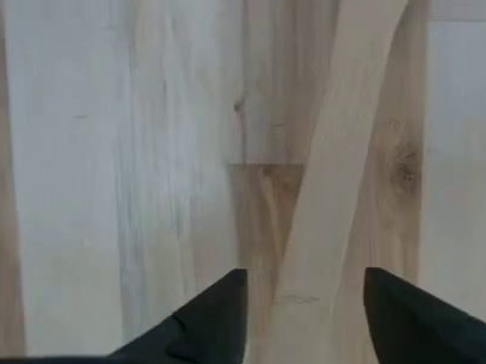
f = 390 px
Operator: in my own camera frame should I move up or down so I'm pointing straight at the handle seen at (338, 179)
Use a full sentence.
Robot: From the wrist cam's viewpoint, getting the tool on the handle seen at (338, 179) means going up.
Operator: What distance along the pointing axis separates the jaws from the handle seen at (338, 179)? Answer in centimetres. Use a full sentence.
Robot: Depth-wise, along the approach, the handle seen at (338, 179) lies in front of the fingers by 6.5 cm.
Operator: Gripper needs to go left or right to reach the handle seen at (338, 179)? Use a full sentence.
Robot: In the photo, the handle seen at (338, 179) is found to the right of the gripper.
